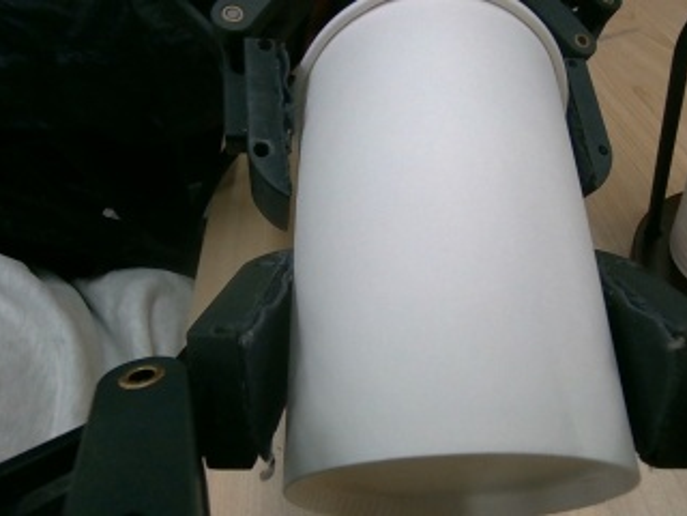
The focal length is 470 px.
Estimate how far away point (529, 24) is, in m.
0.100
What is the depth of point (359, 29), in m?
0.095
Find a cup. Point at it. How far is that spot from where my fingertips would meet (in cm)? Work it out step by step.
Where the fingertips would meet: pixel (435, 284), depth ~ 11.2 cm
Cup: pixel (449, 267), depth ~ 6.7 cm
Ahead = object depth - fingertip depth = 6.7 - 11.2 = -4.5 cm
Right of the fingertips ~ -0.1 cm
Down from the fingertips ~ -0.5 cm
Straight-line distance = sqrt(ahead**2 + right**2 + down**2) = sqrt((-4.5)**2 + (-0.1)**2 + (-0.5)**2) = 4.5 cm
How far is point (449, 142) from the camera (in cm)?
7.7
